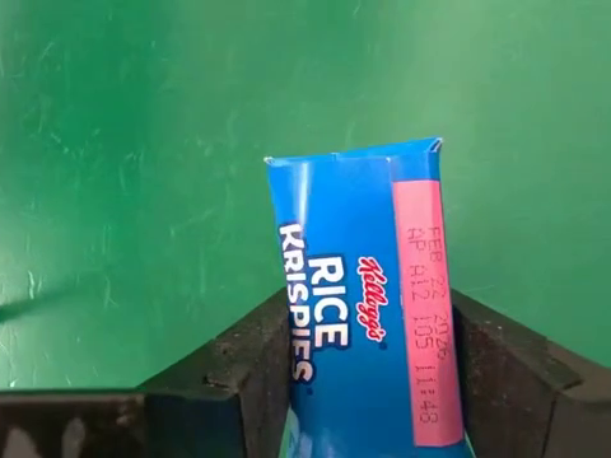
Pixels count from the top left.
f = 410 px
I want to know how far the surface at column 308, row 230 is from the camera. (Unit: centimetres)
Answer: Its depth is about 8.5 cm.
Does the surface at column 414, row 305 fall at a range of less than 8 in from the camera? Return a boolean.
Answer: true
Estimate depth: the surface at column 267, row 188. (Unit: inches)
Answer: Maybe 8.4 in.
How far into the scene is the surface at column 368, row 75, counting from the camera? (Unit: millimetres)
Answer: Somewhere near 206 mm.
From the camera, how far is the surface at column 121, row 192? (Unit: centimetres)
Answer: That's 22.6 cm.
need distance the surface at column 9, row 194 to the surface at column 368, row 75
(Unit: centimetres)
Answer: The distance is about 20.7 cm.
